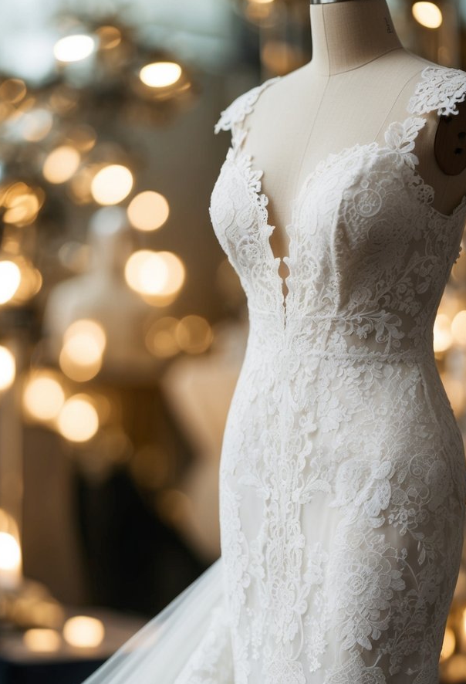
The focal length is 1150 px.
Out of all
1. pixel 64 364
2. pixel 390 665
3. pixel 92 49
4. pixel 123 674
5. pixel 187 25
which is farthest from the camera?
pixel 187 25

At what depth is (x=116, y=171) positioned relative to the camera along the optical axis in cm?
494

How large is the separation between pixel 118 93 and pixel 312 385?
138 inches

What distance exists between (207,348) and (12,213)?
350 cm

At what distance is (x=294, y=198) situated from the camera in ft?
7.40

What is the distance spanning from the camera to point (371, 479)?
81.0 inches

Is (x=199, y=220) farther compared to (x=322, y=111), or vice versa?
(x=199, y=220)

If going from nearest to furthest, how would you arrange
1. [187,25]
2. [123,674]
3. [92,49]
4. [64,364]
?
[123,674], [92,49], [64,364], [187,25]

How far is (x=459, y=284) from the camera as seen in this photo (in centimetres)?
391

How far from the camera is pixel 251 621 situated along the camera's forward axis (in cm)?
226

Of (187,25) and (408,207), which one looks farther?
(187,25)

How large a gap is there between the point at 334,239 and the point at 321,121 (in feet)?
0.95

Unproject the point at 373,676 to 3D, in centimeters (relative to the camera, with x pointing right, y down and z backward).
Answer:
(24, 58, -200)

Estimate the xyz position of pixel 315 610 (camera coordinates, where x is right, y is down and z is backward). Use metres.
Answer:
(0.15, 0.49, -2.09)

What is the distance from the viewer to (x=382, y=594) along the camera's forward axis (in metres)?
2.01

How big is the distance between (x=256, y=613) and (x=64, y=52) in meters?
2.11

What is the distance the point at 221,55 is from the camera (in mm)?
8957

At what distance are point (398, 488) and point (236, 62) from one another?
737 cm

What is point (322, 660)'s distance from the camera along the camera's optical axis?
2.05 metres

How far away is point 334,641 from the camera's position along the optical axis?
203 cm

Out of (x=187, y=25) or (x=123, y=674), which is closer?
(x=123, y=674)

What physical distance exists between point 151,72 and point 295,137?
1.71 m

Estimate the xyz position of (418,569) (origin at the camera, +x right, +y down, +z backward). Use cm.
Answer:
(33, 40, -204)
